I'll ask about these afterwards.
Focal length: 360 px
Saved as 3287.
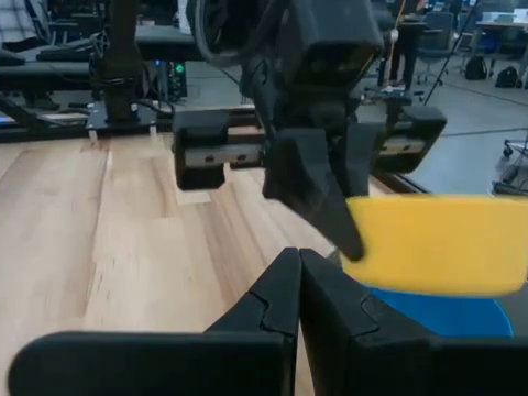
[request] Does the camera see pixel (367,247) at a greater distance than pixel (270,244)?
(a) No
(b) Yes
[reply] a
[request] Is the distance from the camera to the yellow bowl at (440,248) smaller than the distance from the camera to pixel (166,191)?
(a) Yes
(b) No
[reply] a
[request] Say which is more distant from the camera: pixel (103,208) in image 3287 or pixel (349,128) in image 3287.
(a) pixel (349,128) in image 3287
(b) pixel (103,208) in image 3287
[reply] b
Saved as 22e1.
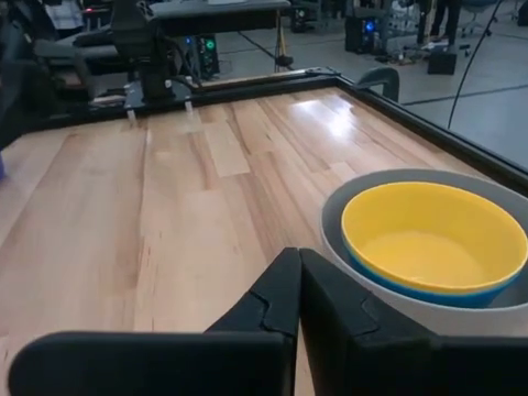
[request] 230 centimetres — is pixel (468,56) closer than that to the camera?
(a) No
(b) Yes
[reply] a
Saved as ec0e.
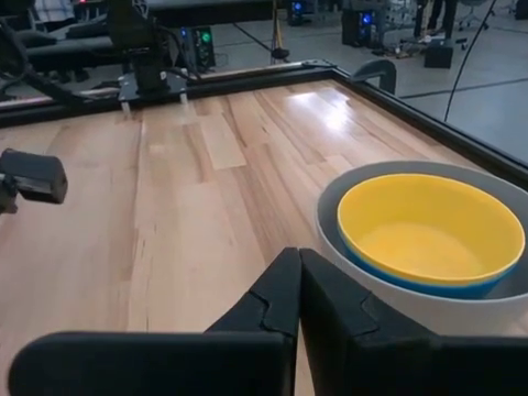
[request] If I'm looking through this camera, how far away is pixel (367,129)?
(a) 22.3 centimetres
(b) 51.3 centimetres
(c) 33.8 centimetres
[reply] b
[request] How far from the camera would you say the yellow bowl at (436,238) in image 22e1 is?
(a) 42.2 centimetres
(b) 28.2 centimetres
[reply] b
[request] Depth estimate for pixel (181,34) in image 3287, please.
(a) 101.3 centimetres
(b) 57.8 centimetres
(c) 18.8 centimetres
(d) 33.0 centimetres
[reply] a
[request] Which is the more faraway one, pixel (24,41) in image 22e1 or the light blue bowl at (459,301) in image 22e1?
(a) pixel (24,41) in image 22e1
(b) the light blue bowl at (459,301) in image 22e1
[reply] a
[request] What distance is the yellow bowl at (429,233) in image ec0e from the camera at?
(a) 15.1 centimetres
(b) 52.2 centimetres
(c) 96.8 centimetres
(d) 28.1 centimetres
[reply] d
